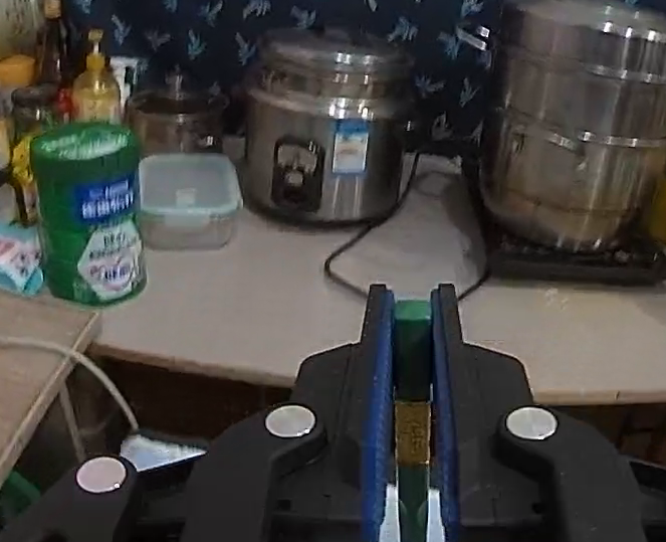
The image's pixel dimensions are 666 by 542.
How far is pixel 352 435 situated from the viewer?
0.279ft

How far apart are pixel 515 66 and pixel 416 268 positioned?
29.6cm

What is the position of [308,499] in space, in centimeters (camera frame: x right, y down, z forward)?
(-0.4, 2.9, 7.6)

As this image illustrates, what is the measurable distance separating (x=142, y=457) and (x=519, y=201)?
1.851ft

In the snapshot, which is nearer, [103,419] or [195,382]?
[195,382]

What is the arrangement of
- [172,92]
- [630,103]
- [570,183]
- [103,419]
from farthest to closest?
[172,92] → [103,419] → [570,183] → [630,103]

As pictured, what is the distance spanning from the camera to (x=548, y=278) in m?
0.815

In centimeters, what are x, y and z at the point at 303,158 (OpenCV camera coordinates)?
(-4.0, -15.0, 82.3)

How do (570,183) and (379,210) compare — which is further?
(379,210)

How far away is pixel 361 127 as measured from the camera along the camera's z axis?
81.6cm

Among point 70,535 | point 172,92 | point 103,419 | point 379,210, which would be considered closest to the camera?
point 70,535

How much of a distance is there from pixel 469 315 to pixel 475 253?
158 mm

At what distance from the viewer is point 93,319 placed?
625 millimetres

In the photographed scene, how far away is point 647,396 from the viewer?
2.033 feet

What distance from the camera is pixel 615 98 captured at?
2.193 ft

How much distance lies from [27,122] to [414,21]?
0.666 m

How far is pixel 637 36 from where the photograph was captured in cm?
62.8

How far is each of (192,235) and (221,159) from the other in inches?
6.88

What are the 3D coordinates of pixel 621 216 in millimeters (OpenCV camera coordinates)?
(389, -63, 774)

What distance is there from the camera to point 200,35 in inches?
42.15

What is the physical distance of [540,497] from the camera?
7.3 centimetres

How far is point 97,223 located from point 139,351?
0.140 m

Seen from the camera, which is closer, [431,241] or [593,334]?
[593,334]
